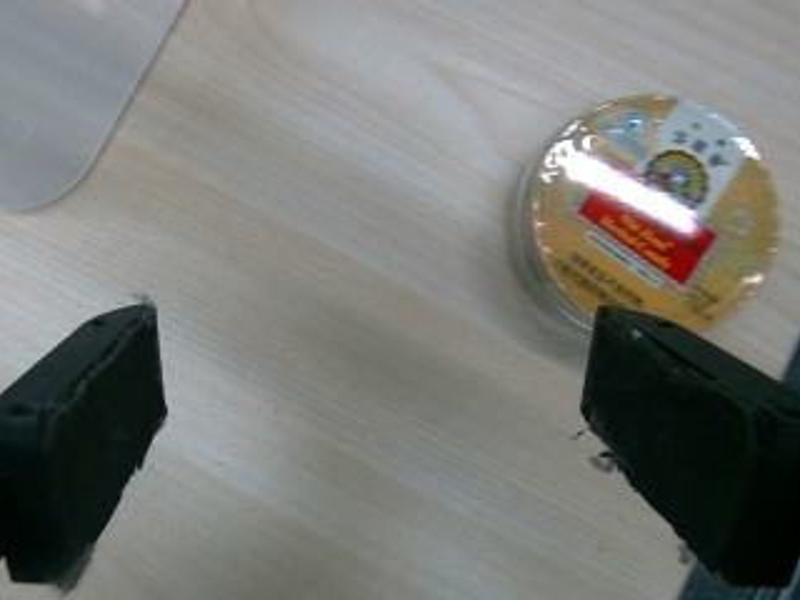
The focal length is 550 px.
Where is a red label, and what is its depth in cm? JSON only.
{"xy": [671, 241], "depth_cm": 15.1}
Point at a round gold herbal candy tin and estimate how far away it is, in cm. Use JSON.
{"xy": [648, 196], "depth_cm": 15.2}
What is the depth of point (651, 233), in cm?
15.1
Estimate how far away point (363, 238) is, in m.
0.175
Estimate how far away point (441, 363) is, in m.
0.172
